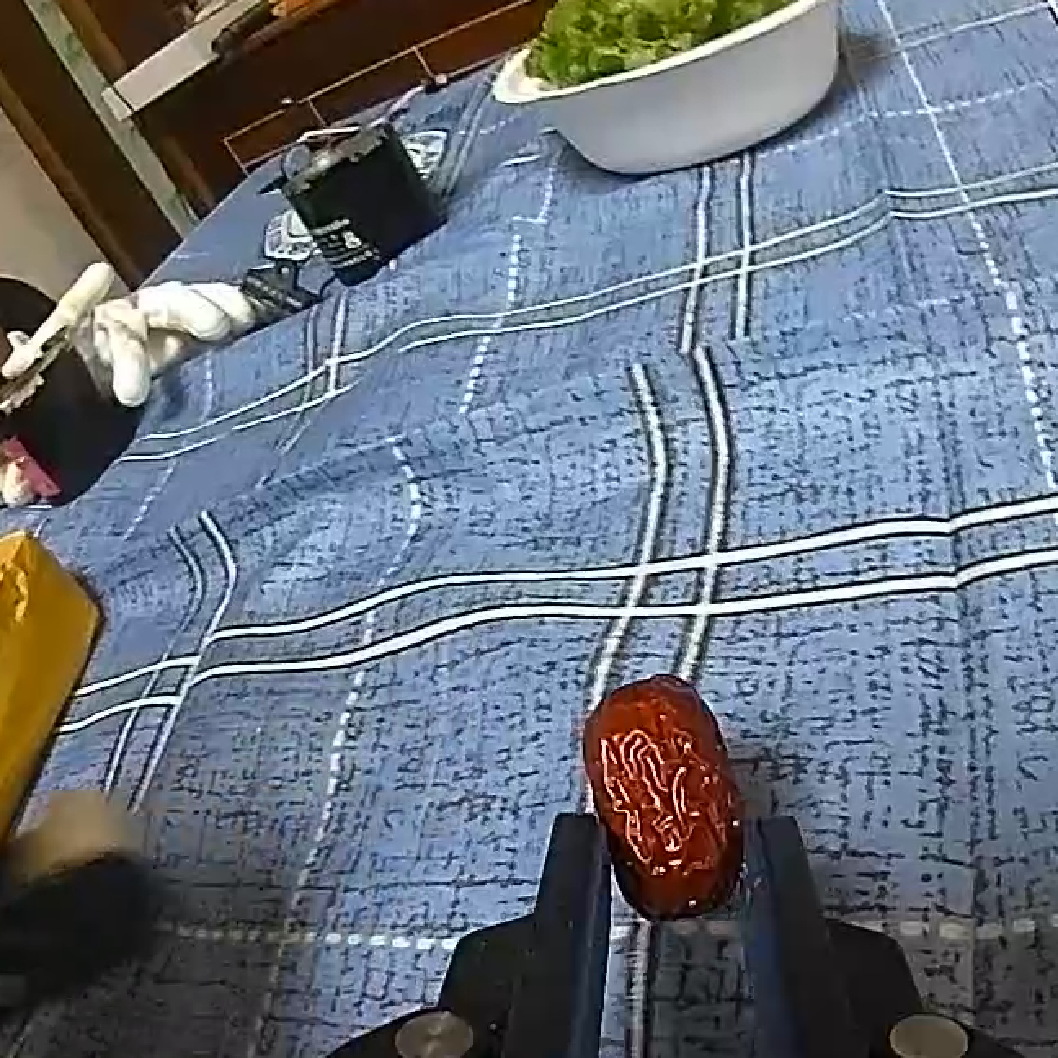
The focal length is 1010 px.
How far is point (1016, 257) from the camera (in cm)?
24.0
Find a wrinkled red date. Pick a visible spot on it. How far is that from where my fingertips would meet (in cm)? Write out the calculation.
Where the fingertips would meet: at (667, 863), depth: about 12.9 cm
Wrinkled red date: at (658, 799), depth: about 11.8 cm
Forward = object depth - fingertip depth = 11.8 - 12.9 = -1.1 cm
Right of the fingertips: about -0.1 cm
Down from the fingertips: about -1.1 cm
Straight-line distance = sqrt(forward^2 + right^2 + down^2) = sqrt((-1.1)^2 + (-0.1)^2 + (-1.1)^2) = 1.6 cm
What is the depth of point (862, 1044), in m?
0.080
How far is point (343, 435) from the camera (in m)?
0.305
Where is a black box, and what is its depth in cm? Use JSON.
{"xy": [358, 216], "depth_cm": 39.7}
